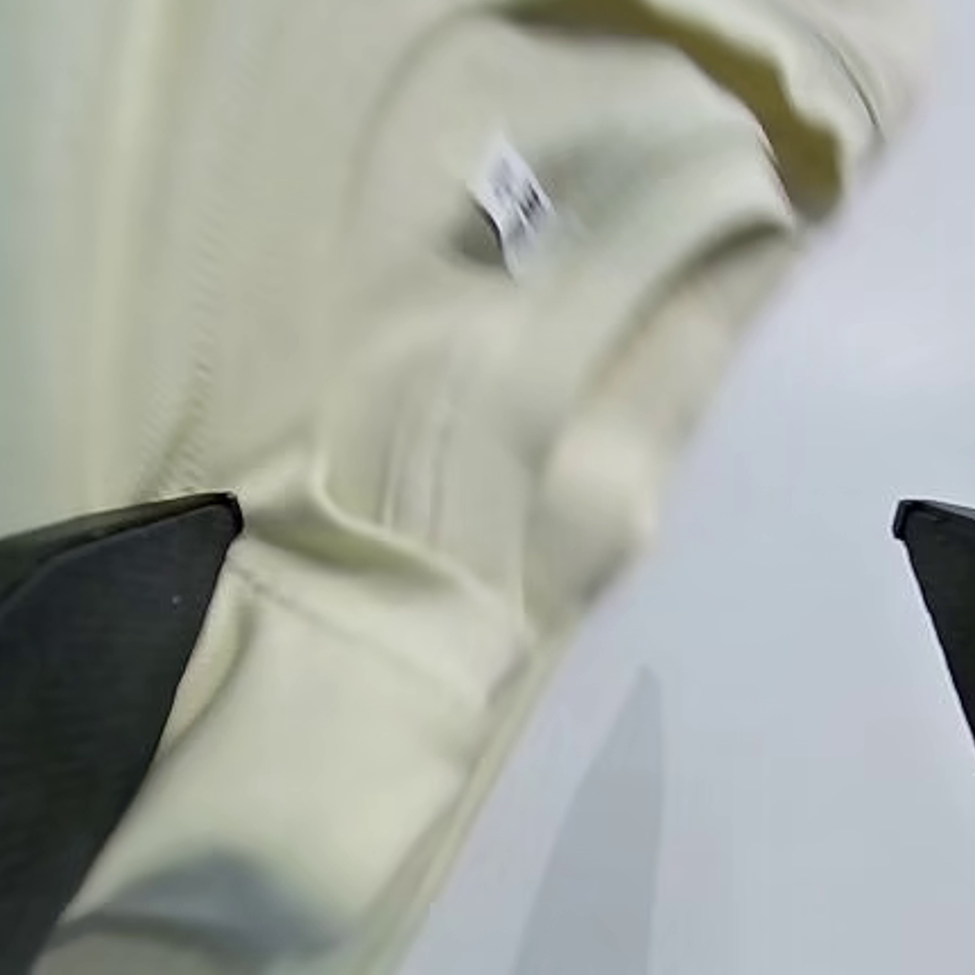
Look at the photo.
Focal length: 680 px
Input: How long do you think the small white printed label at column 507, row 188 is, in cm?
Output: approximately 1.8 centimetres
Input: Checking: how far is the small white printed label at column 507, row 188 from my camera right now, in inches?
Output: approximately 4.8 inches
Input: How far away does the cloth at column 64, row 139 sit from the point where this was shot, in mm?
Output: approximately 100 millimetres
